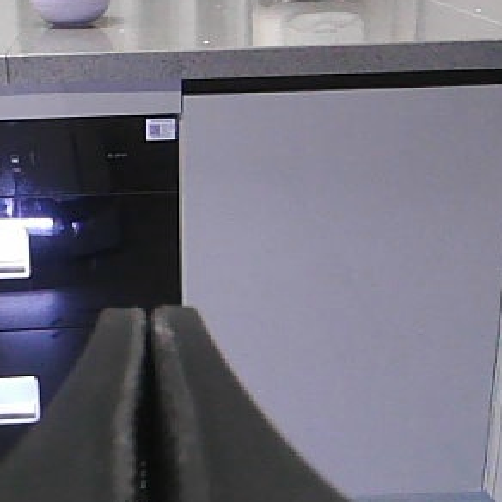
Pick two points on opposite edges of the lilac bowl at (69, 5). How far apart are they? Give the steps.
Real size ≈ 11.8 cm
Edge pixels: (31, 5), (109, 5)
Size in pixels = 109 − 31 = 78 px
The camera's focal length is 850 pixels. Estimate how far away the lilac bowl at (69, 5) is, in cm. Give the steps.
Distance from the camera = focal length × real size / size in pixels = 850 × 11.8 / 78 = 128.6 cm
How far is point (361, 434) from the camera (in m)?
1.326
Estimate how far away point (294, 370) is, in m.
1.285
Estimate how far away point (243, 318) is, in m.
1.254
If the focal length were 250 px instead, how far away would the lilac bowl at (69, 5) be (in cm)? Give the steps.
Distance from the camera = focal length × real size / size in pixels = 250 × 11.8 / 78 = 37.8 cm
